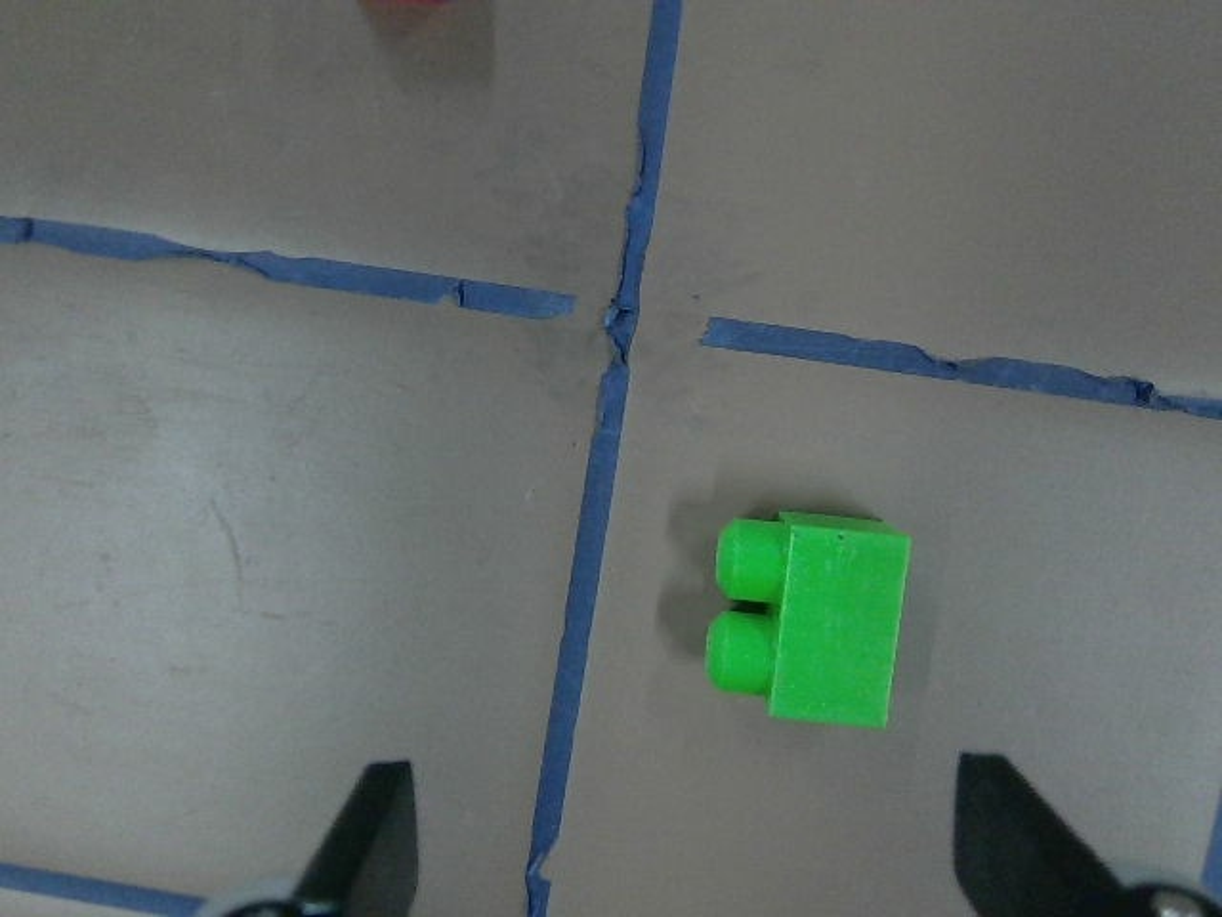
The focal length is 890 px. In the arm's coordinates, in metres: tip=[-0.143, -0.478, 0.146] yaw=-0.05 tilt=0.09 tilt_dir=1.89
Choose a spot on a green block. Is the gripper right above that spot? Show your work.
Green block: at (816, 650)
Spot straight below the gripper: (664, 607)
Offset right in the picture ≈ 0.047 m
Offset up in the picture ≈ -0.008 m
Picture right, in the arm's axes = (cos(yaw), sin(yaw)) = (cos(-0.05), sin(-0.05)) = (0.999, -0.050)
Picture up, in the arm's axes = (-sin(yaw), cos(yaw)) = (0.050, 0.999)
Move = offset right · picture right + offset up · picture up = 0.047 · (0.999, -0.050) + (-0.008) · (0.050, 0.999) = (0.047, -0.010) m
Target = tip + move = (-0.143, -0.478) + (0.047, -0.010) = (-0.096, -0.488) m
Distance to move = √(0.047² + (-0.010)²) = 0.048 m
Lined up (within 0.02 m)? 0.048 ≥ 0.02, so no
